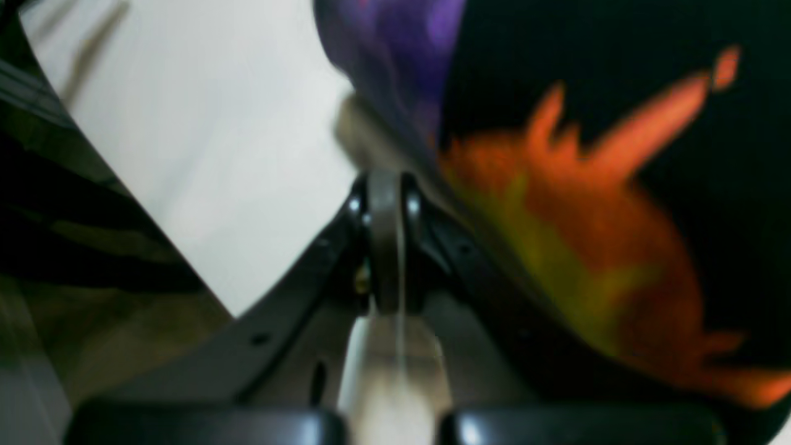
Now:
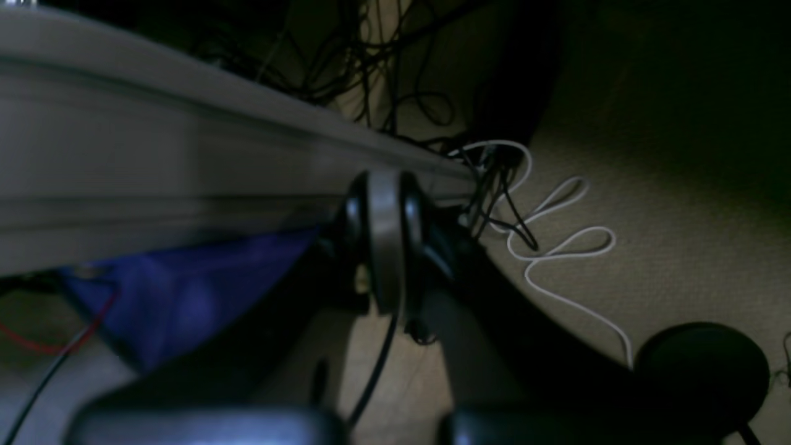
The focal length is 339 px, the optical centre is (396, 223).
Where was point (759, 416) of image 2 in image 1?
out of view
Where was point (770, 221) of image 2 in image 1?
out of view
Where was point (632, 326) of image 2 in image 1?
out of view
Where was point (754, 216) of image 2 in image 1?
out of view
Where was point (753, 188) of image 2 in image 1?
out of view
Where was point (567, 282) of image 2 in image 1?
out of view
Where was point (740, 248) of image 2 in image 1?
out of view
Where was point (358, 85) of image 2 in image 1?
hidden
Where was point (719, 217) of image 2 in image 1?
out of view
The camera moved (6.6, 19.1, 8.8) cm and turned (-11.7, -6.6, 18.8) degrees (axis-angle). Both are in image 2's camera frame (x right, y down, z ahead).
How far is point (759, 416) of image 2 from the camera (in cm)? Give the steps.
Match in image 1: out of view, so can't triangulate
Estimated depth: about 59.2 cm
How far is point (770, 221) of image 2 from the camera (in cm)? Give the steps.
Match in image 1: out of view, so can't triangulate
Estimated depth: about 56.8 cm
